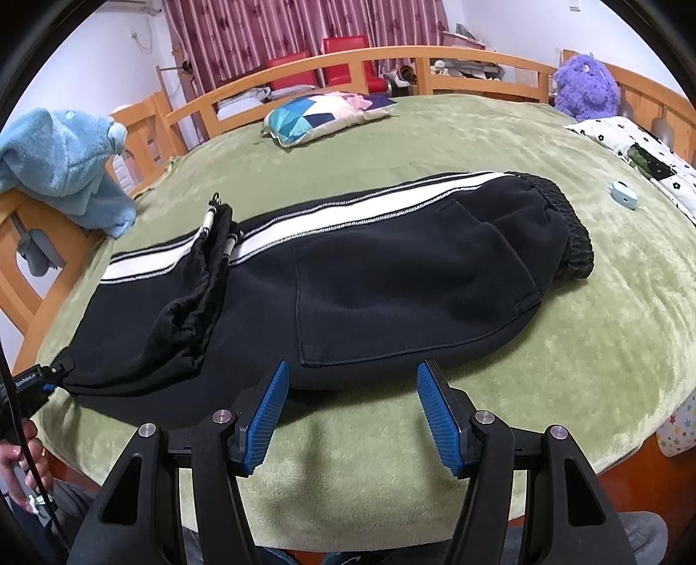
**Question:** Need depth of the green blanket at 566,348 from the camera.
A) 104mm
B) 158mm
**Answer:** B) 158mm

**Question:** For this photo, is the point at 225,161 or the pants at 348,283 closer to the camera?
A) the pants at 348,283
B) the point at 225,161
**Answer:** A) the pants at 348,283

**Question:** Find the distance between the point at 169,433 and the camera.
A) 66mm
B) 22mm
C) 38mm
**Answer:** A) 66mm

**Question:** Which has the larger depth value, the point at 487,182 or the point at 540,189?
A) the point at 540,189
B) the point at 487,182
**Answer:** B) the point at 487,182

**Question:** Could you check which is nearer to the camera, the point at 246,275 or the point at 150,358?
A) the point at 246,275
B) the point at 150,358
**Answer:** B) the point at 150,358

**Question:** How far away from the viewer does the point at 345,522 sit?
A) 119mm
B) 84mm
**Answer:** A) 119mm

